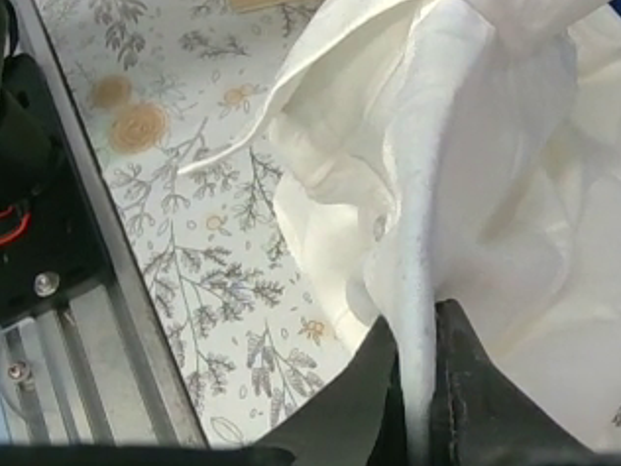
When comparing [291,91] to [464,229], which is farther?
[291,91]

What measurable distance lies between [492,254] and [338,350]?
0.245 meters

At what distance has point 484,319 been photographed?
0.175m

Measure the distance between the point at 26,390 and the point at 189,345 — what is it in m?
0.091

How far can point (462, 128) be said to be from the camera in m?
0.152

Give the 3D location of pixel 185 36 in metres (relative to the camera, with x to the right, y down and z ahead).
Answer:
(-0.085, -0.137, 0.551)

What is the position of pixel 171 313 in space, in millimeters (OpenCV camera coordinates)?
(-76, 45, 446)

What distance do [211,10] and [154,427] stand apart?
29.6 cm

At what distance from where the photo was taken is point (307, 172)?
21.3cm

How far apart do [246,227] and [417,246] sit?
345mm

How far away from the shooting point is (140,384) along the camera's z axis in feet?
1.409

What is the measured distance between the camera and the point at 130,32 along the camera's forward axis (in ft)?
1.855

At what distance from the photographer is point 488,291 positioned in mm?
172

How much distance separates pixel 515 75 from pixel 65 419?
33.0 centimetres

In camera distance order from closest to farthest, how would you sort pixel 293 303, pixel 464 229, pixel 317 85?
pixel 464 229 < pixel 317 85 < pixel 293 303

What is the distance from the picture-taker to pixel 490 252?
172 mm

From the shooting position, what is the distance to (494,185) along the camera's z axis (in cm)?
17.2

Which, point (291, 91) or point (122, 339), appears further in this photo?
point (122, 339)

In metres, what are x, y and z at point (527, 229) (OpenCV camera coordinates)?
(0.056, -0.001, 0.195)

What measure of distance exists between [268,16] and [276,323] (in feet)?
0.759

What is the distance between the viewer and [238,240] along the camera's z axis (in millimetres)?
459

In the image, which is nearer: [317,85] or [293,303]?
[317,85]

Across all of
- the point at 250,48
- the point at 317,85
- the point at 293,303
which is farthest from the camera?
the point at 250,48
